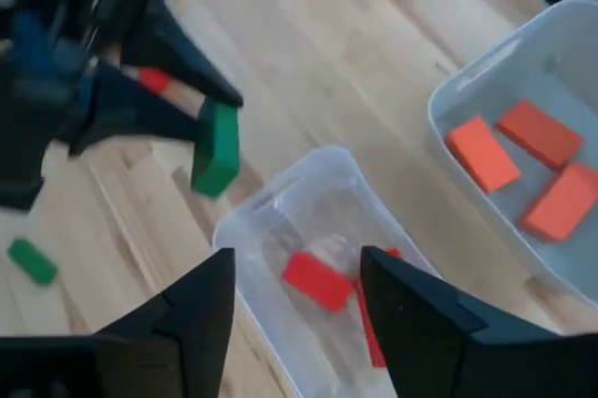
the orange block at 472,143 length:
0.061 meters.
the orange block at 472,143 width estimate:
0.032 meters.
